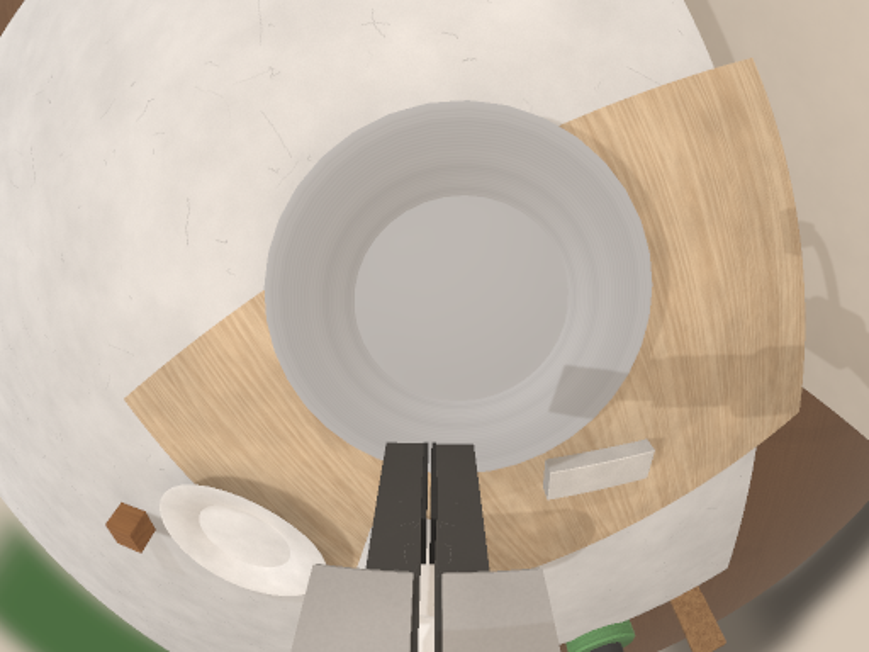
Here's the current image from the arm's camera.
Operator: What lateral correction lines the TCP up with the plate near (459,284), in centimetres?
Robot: 1.2 centimetres right.
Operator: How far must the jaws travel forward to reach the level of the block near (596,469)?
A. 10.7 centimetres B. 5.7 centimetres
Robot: B.
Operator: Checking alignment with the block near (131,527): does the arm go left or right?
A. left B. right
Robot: A.
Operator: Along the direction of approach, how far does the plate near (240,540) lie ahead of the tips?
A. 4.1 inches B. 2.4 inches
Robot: B.
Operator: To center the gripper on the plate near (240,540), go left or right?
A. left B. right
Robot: A.
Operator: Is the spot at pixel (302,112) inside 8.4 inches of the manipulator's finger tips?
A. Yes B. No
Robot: A.
